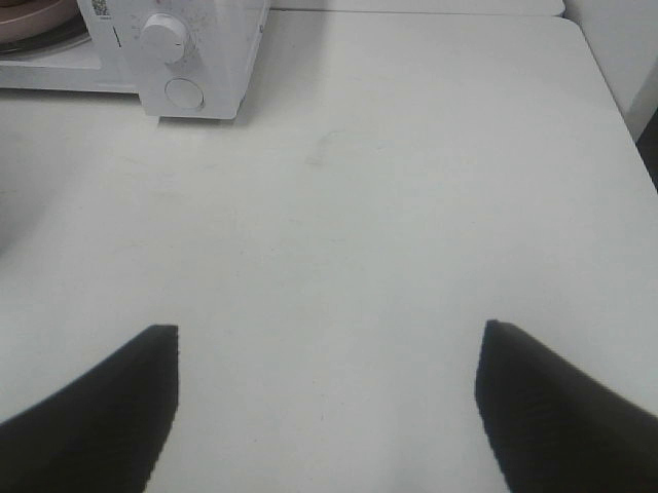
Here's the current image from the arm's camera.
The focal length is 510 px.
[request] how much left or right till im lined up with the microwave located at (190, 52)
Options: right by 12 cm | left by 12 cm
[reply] left by 12 cm
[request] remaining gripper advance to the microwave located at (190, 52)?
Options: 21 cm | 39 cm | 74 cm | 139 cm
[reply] 39 cm
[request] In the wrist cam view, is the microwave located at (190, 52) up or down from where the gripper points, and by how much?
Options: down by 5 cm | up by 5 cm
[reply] up by 5 cm
